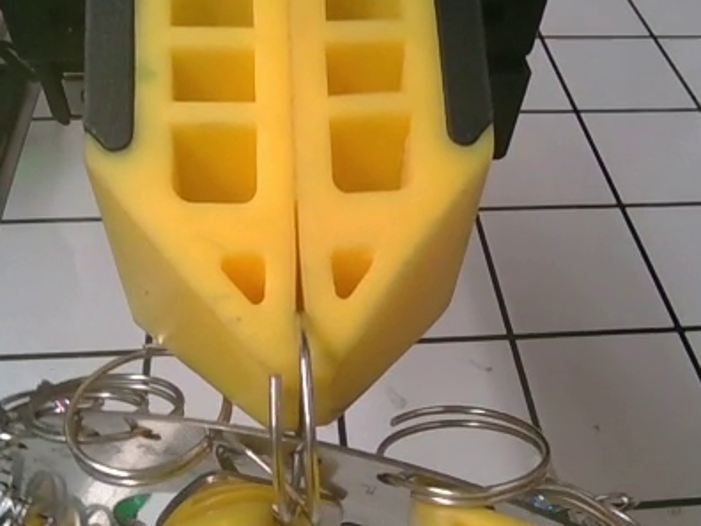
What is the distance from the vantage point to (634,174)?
1.612 ft

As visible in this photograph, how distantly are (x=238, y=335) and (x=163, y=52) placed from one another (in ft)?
0.12

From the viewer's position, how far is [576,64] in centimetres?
57.3

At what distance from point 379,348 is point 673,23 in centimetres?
64.8

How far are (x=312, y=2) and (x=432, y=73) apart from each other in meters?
0.02

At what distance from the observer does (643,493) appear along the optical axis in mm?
339

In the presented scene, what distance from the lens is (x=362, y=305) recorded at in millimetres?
79

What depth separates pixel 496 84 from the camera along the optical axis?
0.14 m

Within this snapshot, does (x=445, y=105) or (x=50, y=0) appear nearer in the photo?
(x=445, y=105)

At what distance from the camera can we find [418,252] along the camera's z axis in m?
0.08

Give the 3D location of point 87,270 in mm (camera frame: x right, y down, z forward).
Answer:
(-154, 4, 403)

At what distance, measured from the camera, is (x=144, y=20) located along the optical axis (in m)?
0.09

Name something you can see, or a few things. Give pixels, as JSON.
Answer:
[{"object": "flat metal strip", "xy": [365, 496]}, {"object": "keyring", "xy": [307, 399]}]

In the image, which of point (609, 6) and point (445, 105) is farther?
point (609, 6)

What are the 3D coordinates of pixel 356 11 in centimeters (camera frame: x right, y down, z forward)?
(0.1, -3.5, 9.8)

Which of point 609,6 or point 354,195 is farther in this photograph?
point 609,6

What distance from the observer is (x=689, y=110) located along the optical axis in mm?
543

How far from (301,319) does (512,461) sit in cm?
29.5
